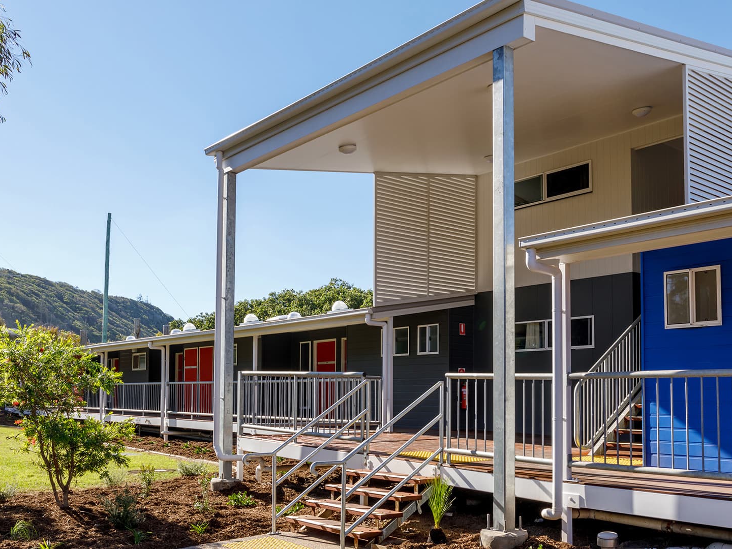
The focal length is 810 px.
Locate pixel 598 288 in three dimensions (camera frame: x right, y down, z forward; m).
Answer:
(3.68, 0.23, 12.80)

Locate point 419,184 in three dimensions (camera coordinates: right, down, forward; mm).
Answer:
(1054, -1777, 16099)

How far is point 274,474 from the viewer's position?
10004 mm

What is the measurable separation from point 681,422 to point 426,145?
256 inches

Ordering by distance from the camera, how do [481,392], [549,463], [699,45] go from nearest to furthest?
[549,463]
[699,45]
[481,392]

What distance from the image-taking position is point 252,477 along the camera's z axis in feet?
44.5

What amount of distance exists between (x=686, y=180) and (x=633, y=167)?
3085 millimetres

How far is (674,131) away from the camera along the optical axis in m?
11.9

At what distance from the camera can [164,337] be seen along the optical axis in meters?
24.2

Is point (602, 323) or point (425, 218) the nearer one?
point (602, 323)

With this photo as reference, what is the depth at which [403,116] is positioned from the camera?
11879 mm

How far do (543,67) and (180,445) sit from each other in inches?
556

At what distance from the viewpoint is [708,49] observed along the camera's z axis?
32.7 ft

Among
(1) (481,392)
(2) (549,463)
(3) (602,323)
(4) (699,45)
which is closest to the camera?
(2) (549,463)

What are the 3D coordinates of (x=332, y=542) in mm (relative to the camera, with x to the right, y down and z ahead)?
(-356, 2872, 8759)

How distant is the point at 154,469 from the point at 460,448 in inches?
258

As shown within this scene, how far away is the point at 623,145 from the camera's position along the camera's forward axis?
12.7 meters

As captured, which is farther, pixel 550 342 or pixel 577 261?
pixel 550 342

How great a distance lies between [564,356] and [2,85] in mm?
10480

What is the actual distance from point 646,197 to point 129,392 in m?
19.6

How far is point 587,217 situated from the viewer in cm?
1320

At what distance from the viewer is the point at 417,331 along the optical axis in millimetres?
16334

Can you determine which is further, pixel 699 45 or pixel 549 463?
pixel 699 45
